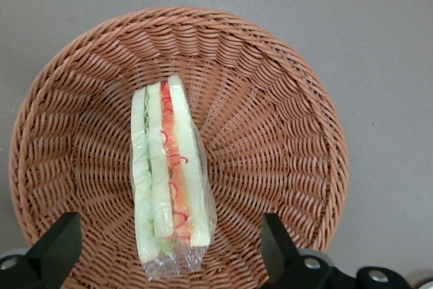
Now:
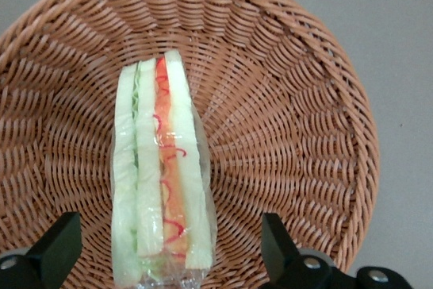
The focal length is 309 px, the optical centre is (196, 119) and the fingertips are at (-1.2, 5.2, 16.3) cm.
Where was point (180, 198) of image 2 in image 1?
[184, 195]
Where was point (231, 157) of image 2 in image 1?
[227, 159]
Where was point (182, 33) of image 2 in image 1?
[181, 59]
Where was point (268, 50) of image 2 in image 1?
[252, 70]
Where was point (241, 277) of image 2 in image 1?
[242, 258]
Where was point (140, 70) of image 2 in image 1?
[149, 93]
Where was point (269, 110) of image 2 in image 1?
[257, 118]
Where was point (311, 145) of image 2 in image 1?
[294, 146]
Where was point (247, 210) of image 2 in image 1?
[244, 202]
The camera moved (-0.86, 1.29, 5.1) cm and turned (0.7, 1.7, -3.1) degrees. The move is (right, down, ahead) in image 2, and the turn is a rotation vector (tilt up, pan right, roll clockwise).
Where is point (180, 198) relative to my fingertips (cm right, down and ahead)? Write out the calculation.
Same point in image 1: (184, 195)
Lens distortion: small
With the camera's turn undone = (184, 195) rotated by (-0.7, -1.7, 3.1) degrees = (171, 198)
Parallax in x = 171 − 180 = -9 px, too small to triangulate
Estimated depth ≈ 15.3 cm
Right of the camera = (x − centre x) × depth ÷ focal length = (180 − 196) × 15.3 ÷ 309 = -0.8 cm
Down from the camera = (y − centre y) × depth ÷ focal length = (198 − 119) × 15.3 ÷ 309 = 3.9 cm
From the fingertips = (right, down, depth) − fingertips = (-0.8, 3.9, 15.3) − (-1.2, 5.2, 16.3) = (0.4, -1.3, -1.0) cm
Between the fingers? maybe
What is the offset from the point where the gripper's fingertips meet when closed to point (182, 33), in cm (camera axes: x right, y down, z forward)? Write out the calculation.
Same point in image 1: (181, 59)
Lens distortion: small
With the camera's turn undone = (181, 59) rotated by (-0.7, -1.7, 3.1) degrees = (175, 62)
Parallax in y = 62 − 33 = 29 px
Pixels from centre = 62 − 119 = -57 px
Depth = (focal length × move down − pixels from centre × move ahead) ÷ parallax = (309 × 1.29 − (-57) × 5.1) ÷ 29 = (398.61 − (-290.7)) ÷ 29 = 689.31 ÷ 29 = 23.8 cm
Right of the camera = (x − centre x) × depth ÷ focal length = (182 − 196) × 23.8 ÷ 309 = -1.1 cm
Down from the camera = (y − centre y) × depth ÷ focal length = (33 − 119) × 23.8 ÷ 309 = -6.6 cm
From the fingertips = (right, down, depth) − fingertips = (-1.1, -6.6, 23.8) − (-1.2, 5.2, 16.3) = (0.1, -11.8, 7.5) cm
Between the fingers? no
